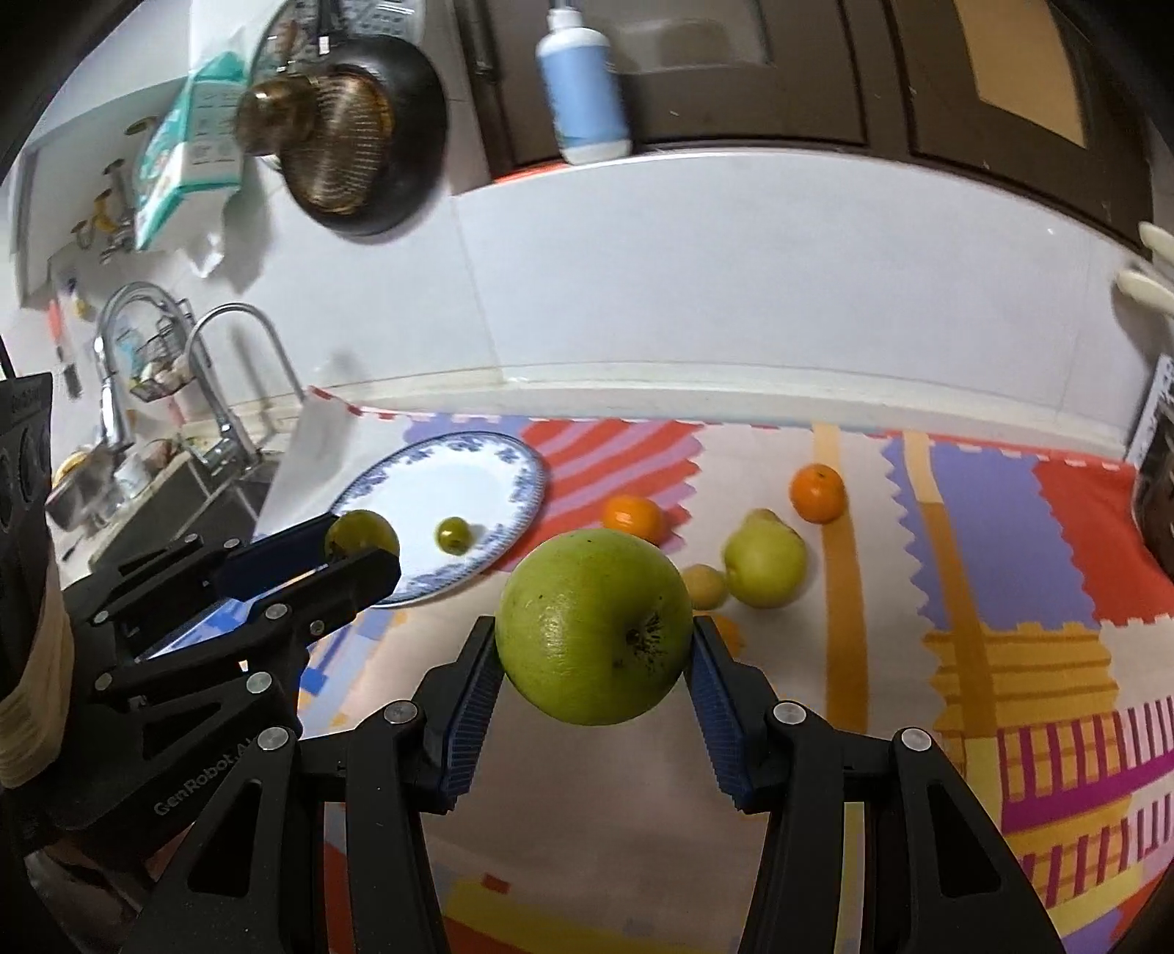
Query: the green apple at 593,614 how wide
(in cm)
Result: 4.6 centimeters
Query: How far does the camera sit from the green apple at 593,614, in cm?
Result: 9.1 centimeters
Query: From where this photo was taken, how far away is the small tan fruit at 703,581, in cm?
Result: 25.0 centimeters
